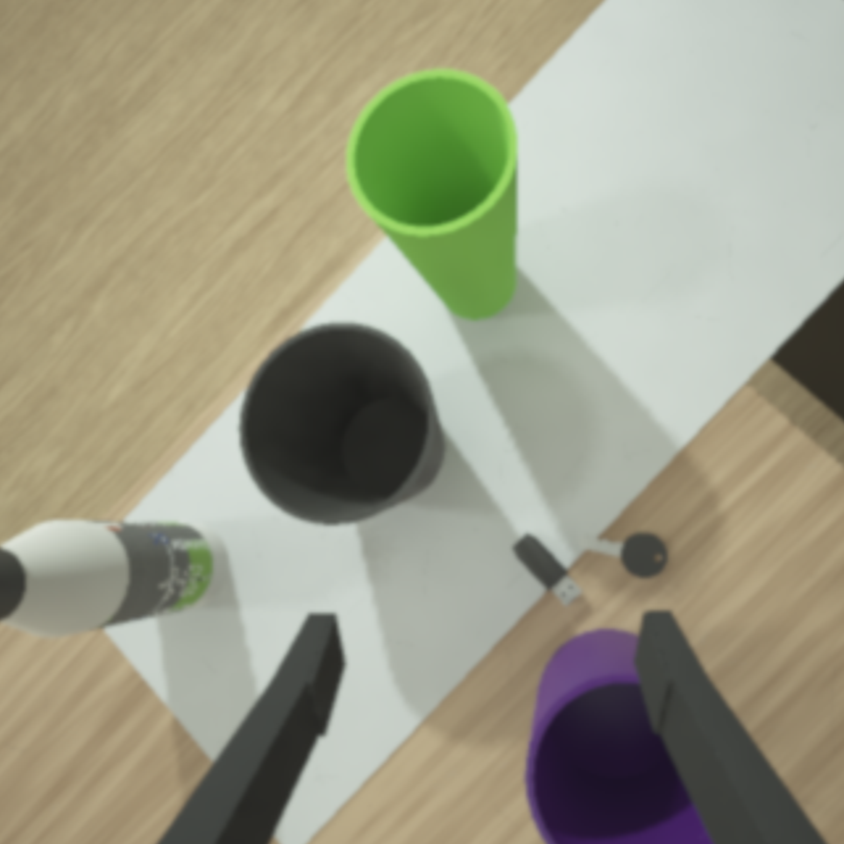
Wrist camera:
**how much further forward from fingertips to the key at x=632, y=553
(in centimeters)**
14.3 cm

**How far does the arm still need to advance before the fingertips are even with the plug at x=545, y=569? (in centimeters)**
13.8 cm

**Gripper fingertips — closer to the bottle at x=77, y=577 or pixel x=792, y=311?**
the bottle at x=77, y=577

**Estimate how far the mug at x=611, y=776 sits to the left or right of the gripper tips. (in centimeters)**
right 6.3 cm

